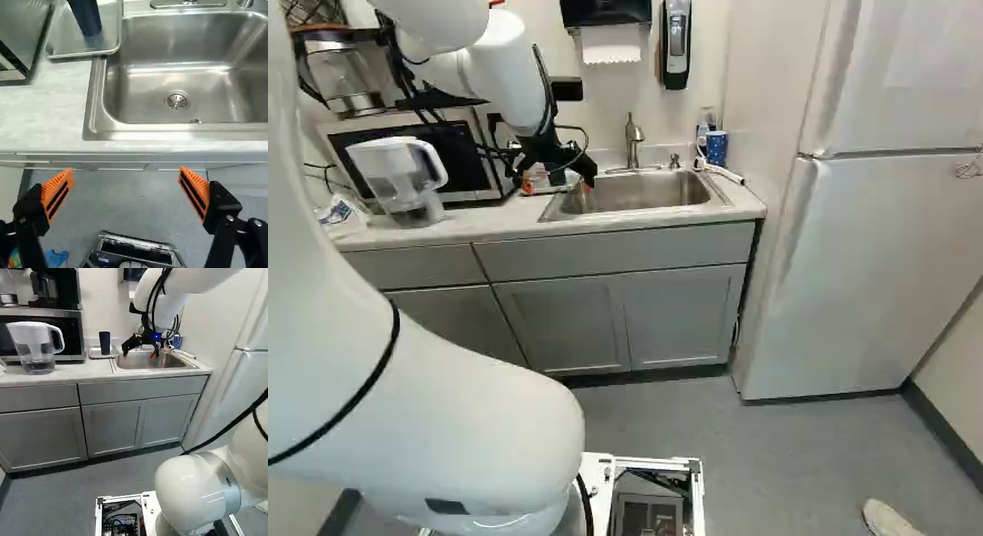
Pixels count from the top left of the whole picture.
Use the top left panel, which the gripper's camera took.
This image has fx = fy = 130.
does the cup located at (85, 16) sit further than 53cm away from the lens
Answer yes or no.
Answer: no
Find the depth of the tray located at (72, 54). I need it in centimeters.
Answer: about 38.8cm
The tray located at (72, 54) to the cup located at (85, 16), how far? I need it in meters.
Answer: about 0.107m
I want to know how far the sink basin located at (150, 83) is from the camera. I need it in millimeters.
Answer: about 606mm
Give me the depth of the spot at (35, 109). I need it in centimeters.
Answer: about 35.2cm
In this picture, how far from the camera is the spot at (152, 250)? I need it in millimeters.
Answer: about 896mm
